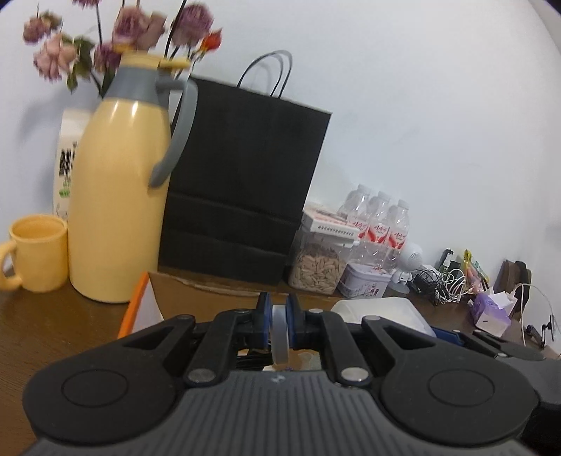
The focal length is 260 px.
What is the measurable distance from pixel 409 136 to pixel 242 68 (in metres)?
0.428

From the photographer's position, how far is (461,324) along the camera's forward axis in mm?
514

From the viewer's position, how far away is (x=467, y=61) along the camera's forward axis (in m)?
0.521

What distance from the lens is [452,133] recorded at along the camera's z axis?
0.592 metres

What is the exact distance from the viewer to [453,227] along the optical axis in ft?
2.282

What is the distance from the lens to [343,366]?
0.062m

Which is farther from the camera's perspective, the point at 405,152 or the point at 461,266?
the point at 461,266

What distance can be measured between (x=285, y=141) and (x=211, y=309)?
0.281 m

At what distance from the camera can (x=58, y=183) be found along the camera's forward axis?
28.1 centimetres

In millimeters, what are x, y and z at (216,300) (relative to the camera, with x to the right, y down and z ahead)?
(-73, 76, 291)

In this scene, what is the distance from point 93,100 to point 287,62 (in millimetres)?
419

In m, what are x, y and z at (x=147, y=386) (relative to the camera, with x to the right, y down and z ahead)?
(-0.032, 0.037, 0.050)

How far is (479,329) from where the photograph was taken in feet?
1.649

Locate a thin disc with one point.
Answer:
(280, 333)

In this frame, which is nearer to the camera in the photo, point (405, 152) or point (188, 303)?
point (188, 303)

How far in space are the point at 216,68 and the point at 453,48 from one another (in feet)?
2.251

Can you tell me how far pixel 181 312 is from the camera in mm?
286

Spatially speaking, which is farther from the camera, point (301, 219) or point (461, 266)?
point (461, 266)
